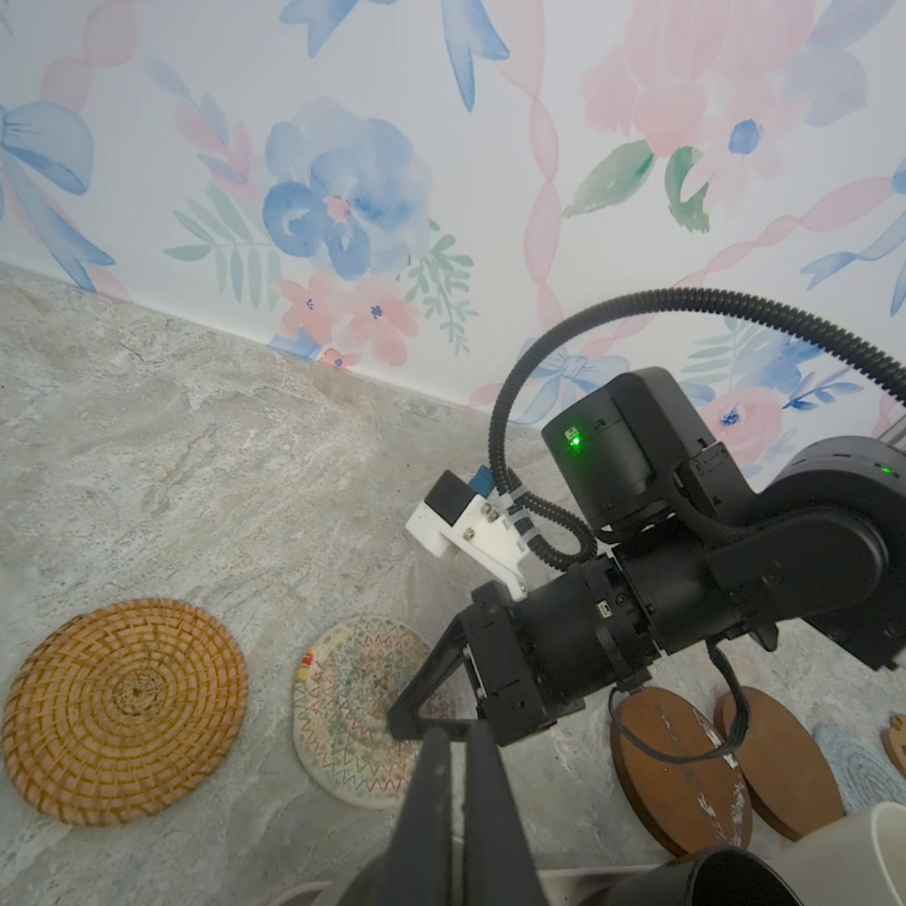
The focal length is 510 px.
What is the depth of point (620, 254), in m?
0.528
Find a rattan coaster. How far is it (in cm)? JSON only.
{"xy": [131, 690], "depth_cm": 26.3}
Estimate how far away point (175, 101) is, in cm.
40.5
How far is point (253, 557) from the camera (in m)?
0.349
